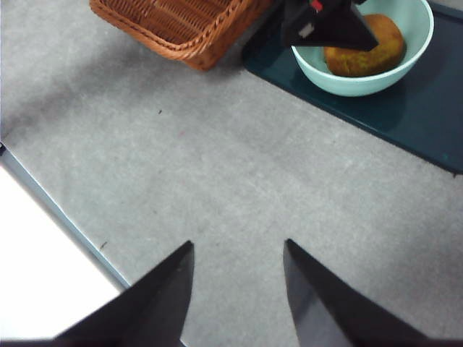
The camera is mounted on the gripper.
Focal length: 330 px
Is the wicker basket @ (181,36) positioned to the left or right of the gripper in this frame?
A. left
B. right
A
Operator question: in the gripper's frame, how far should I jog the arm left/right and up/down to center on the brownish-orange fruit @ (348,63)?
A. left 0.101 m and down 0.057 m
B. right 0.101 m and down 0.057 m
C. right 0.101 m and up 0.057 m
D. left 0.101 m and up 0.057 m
C
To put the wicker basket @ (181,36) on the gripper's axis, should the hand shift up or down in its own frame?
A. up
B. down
A
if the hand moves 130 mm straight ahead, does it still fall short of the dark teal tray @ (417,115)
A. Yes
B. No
A
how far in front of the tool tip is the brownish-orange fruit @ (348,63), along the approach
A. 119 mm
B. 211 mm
B
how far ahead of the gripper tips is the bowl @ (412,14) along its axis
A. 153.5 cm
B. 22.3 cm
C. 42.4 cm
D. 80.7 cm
B
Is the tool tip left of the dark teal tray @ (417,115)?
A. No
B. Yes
B
